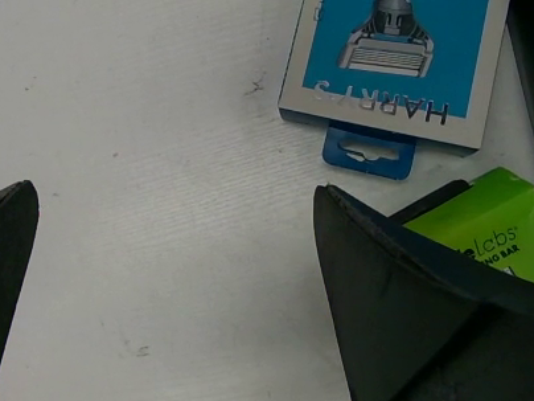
**Left or right of the gripper: the green-topped pack located at (501, 222)?**
Right.

**How far past the fingertips, in the pointing direction, is the green-topped pack located at (501, 222)?**
45 mm forward.

